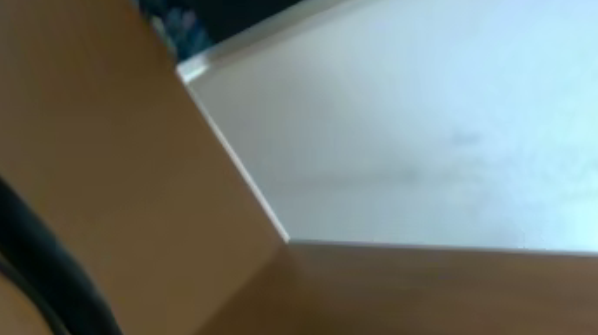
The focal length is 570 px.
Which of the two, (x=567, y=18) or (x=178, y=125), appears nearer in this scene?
(x=567, y=18)

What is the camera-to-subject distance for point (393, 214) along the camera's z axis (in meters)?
0.852

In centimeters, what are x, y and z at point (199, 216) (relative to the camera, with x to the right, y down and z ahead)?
(-17.9, 8.9, 103.0)

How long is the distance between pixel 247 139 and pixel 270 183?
0.307ft

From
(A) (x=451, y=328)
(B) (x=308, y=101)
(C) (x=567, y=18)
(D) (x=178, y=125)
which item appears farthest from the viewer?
(D) (x=178, y=125)

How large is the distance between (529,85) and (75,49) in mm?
704

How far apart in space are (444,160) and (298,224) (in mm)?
424

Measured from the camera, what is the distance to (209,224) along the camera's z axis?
3.412ft

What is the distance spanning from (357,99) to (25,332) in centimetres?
59.6

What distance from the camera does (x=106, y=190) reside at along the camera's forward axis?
36.89 inches

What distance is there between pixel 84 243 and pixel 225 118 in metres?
0.319

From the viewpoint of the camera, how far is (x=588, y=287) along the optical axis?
0.593 meters

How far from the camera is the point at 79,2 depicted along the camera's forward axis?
0.947m

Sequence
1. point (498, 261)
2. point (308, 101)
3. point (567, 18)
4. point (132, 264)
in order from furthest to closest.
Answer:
1. point (132, 264)
2. point (308, 101)
3. point (498, 261)
4. point (567, 18)

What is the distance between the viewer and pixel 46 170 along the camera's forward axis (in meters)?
0.885

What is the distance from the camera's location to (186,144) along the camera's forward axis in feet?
3.389

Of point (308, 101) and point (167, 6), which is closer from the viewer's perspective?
point (308, 101)

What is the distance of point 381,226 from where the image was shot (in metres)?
0.892

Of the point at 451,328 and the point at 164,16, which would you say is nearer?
the point at 451,328

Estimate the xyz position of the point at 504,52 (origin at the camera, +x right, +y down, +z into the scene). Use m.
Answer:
(0.210, -0.116, 0.566)

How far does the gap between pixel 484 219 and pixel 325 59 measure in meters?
0.297

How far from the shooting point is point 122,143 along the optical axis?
3.156ft

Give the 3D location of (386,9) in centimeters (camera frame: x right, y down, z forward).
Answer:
(10.0, -17.8, 64.1)
